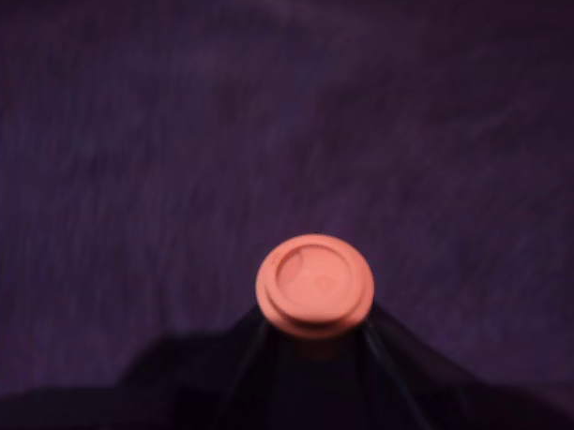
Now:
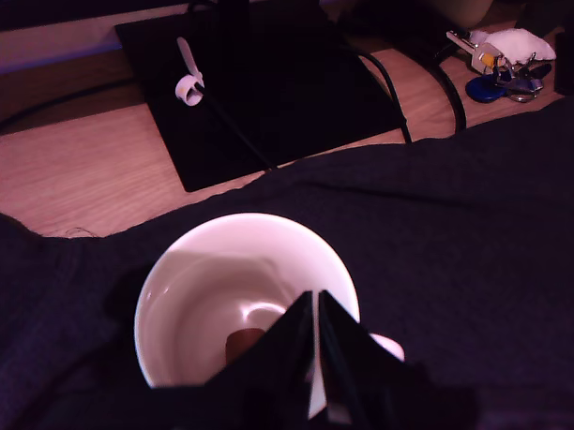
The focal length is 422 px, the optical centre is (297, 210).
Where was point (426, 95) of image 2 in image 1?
out of view
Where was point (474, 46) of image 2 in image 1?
out of view
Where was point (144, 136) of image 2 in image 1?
out of view
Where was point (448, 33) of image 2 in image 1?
out of view
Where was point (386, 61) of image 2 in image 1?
out of view
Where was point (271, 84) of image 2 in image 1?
out of view
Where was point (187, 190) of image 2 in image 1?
out of view
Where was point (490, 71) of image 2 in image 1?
out of view
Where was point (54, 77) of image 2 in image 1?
out of view
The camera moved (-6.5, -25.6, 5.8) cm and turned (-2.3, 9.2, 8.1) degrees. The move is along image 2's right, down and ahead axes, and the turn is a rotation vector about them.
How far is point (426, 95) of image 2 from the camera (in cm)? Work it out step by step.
In image 1: out of view, so can't triangulate
Depth by eye ~ 36.3 cm
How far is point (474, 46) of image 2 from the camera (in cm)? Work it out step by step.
In image 1: out of view, so can't triangulate
Depth by eye ~ 38.3 cm
